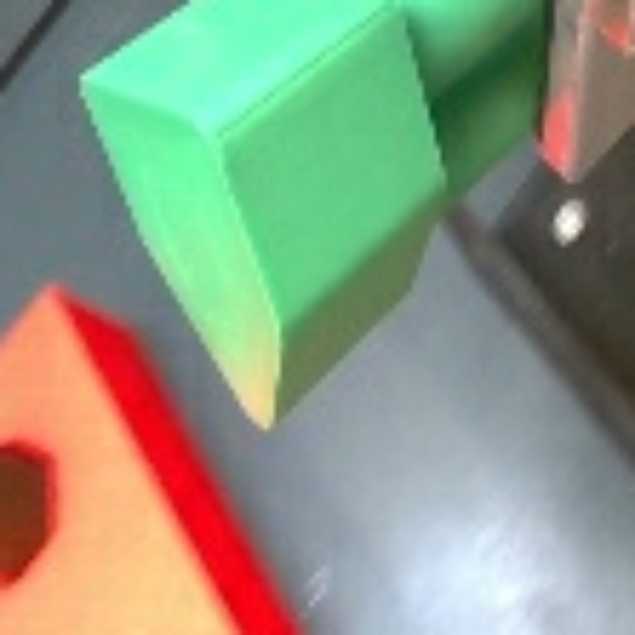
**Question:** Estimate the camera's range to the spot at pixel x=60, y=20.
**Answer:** About 42.2 centimeters from the camera.

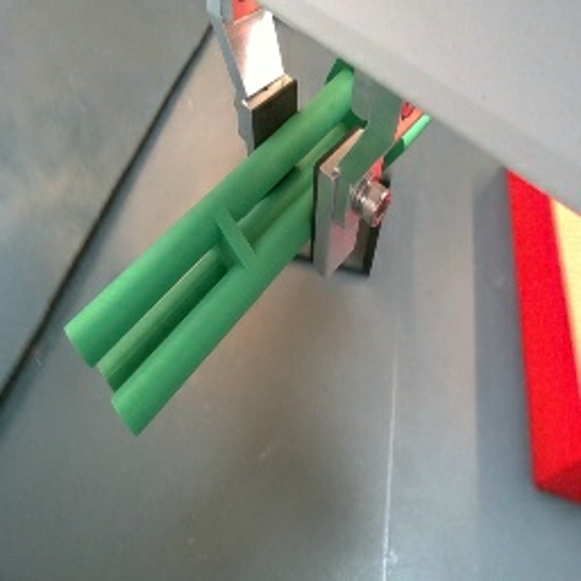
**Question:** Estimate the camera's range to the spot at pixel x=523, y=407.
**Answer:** About 22.7 centimeters from the camera.

